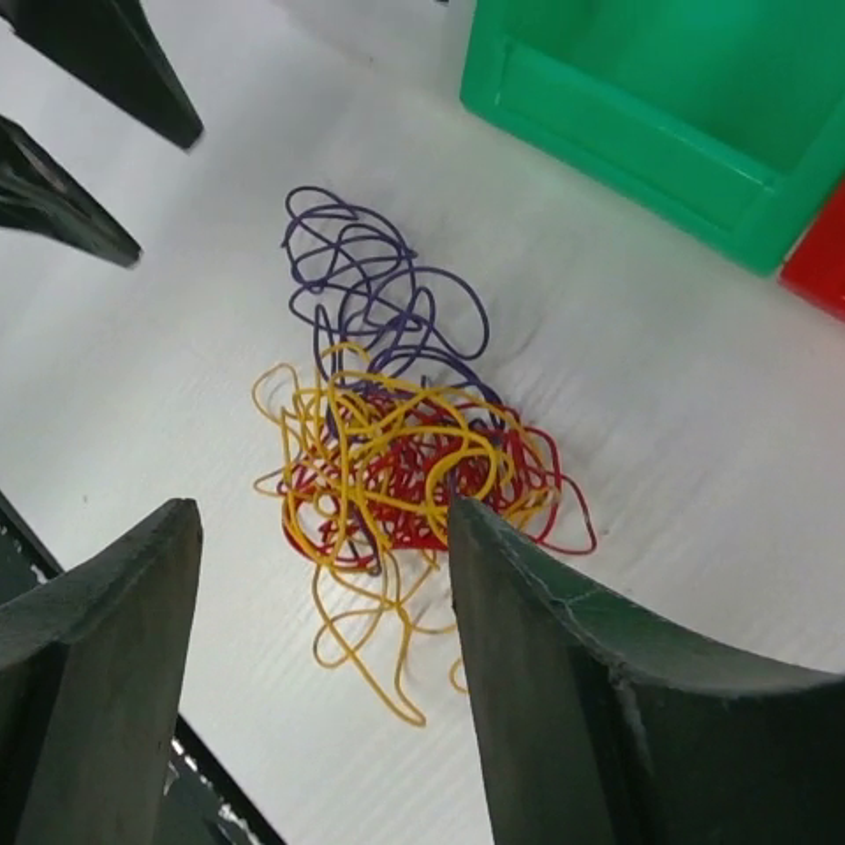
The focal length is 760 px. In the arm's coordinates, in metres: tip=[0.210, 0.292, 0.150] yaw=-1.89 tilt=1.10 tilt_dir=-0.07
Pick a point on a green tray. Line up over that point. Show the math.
Green tray: pixel (712, 101)
Where the gripper would land: (490, 527)
Gap right in the image ≈ 0.082 m
Gap up in the image ≈ 0.143 m
Image right, in the arm's axes = (cos(yaw), sin(yaw)) = (cos(-1.89), sin(-1.89)) = (-0.314, -0.949)
Image up, in the arm's axes = (-sin(yaw), cos(yaw)) = (0.949, -0.314)
Move = gap right × image right + gap up × image up = 0.082 × (-0.314, -0.949) + 0.143 × (0.949, -0.314) = (0.110, -0.123) m
Goal = tip + move = (0.210, 0.292) + (0.110, -0.123) = (0.320, 0.169) m
Distance to move = √(0.110² + (-0.123)²) = 0.165 m
Lined up already (within 0.02 m)? 0.165 ≥ 0.02, so no
